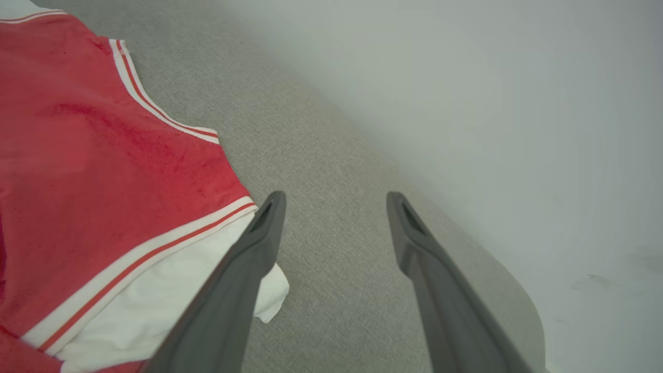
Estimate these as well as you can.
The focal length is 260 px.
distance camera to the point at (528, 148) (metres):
0.40
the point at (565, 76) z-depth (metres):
0.32
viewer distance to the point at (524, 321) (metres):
0.36
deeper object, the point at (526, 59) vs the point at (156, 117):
point at (526, 59)
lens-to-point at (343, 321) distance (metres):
0.23
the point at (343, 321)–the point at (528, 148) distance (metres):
0.39
